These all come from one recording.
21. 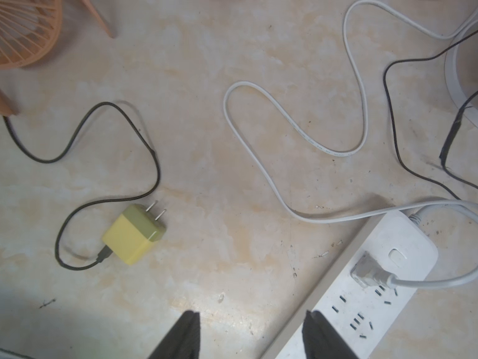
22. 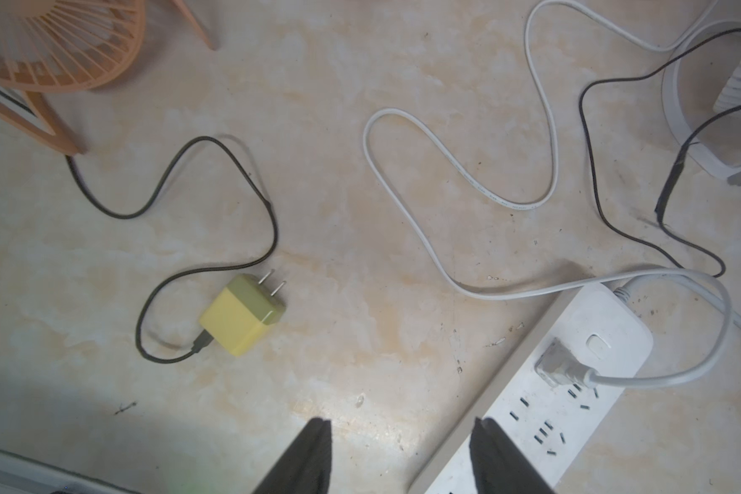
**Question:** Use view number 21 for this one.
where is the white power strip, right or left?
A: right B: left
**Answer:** A

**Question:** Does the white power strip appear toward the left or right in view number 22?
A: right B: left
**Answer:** A

